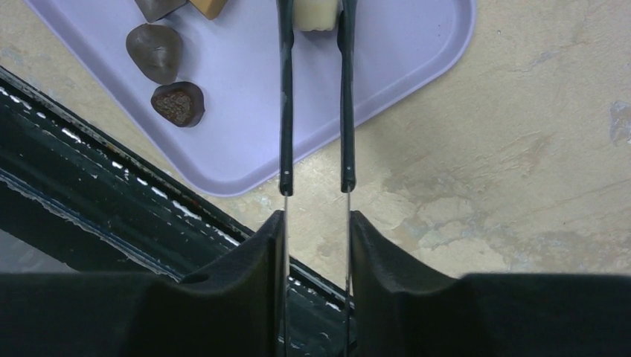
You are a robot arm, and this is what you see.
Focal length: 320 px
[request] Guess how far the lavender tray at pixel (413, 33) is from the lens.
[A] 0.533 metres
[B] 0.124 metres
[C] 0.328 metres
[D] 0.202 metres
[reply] [D]
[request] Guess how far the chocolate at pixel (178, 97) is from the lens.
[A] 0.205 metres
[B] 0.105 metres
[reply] [A]
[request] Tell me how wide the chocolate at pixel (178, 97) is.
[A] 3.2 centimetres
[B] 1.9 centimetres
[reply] [A]
